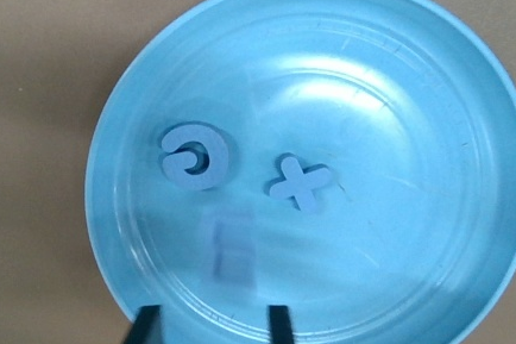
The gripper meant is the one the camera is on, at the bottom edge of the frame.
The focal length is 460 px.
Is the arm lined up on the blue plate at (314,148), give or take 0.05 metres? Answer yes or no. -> No
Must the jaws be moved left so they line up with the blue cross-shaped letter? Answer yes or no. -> No
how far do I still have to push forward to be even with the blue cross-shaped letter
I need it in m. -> 0.056 metres
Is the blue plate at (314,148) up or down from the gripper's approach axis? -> Up
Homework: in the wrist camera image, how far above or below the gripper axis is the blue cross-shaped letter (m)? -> 0.045 metres up
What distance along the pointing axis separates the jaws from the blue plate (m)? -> 0.055 metres
